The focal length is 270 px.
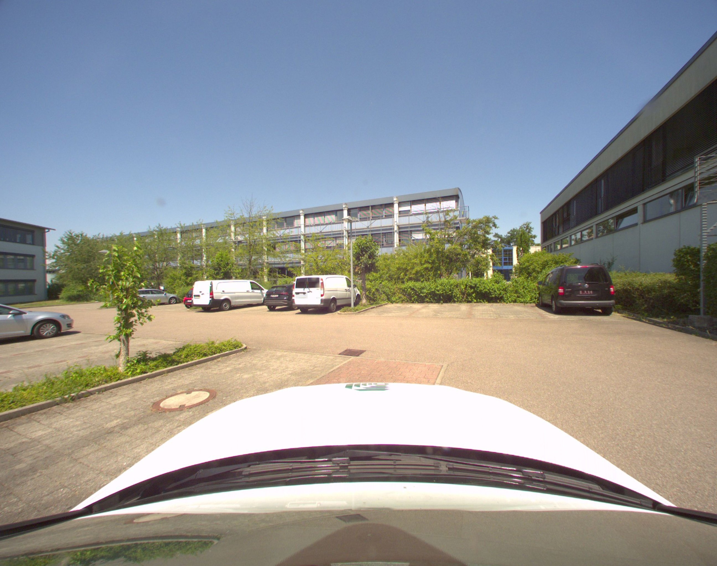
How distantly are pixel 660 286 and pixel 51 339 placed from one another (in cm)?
2061

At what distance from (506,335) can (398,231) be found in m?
22.2

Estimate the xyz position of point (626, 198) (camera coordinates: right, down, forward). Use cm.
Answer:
(1477, -460, 1504)

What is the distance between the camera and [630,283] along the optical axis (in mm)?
9548

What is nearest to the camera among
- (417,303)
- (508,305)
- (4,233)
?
(508,305)

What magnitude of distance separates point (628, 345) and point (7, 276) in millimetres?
54512

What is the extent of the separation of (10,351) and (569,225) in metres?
34.5

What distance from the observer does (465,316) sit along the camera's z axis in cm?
1054

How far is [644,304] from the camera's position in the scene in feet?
28.4

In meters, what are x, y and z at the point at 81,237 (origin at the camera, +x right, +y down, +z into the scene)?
(-33.58, -5.19, 31.93)

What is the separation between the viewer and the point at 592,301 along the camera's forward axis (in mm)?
9367

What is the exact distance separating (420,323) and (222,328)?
288 inches

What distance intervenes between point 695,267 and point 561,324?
11.3ft

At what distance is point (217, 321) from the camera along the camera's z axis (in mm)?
12022

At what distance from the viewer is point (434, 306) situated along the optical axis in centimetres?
1443

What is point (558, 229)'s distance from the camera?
28142 millimetres

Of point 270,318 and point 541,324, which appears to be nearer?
point 541,324

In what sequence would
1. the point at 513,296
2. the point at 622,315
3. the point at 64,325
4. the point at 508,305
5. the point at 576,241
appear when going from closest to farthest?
1. the point at 622,315
2. the point at 64,325
3. the point at 508,305
4. the point at 513,296
5. the point at 576,241

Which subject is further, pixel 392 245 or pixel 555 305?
pixel 392 245

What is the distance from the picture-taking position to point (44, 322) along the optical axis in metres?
9.46

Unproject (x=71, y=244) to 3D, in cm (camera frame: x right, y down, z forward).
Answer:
(-3342, -412, 3067)

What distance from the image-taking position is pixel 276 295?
14924 mm

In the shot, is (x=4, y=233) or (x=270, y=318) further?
(x=4, y=233)
